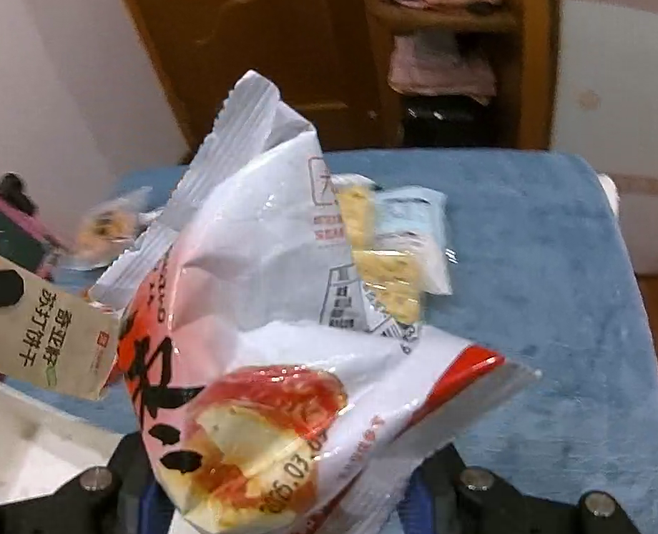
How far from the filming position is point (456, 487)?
0.080 metres

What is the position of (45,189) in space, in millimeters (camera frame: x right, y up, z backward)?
(-828, 237, -1079)

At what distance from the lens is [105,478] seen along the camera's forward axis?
0.074 meters

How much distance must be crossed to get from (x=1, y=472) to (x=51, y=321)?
0.888 feet

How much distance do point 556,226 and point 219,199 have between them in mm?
419

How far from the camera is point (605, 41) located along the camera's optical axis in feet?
2.142

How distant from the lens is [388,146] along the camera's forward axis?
1.695 meters

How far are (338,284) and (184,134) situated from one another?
6.243 feet

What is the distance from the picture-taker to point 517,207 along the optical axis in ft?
1.450

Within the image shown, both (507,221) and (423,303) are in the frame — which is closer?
(423,303)

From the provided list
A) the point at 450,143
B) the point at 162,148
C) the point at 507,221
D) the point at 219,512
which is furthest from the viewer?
the point at 162,148

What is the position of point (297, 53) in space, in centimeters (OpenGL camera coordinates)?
(-9.8, 77.7, -145.3)

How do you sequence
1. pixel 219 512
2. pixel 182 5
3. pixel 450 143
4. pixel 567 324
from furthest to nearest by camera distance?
pixel 182 5 → pixel 450 143 → pixel 567 324 → pixel 219 512

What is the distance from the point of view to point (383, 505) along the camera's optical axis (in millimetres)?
86

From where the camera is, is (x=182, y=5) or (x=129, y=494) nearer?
(x=129, y=494)

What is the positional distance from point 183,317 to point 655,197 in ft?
4.013

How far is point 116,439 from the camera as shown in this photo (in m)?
0.257

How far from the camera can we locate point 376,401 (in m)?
0.075

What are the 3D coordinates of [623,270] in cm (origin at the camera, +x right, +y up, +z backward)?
(29.5, -0.1, -36.4)

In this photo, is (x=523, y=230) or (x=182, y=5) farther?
(x=182, y=5)

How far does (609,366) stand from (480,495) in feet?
1.026

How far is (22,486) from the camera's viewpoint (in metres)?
0.311

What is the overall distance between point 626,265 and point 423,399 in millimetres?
410
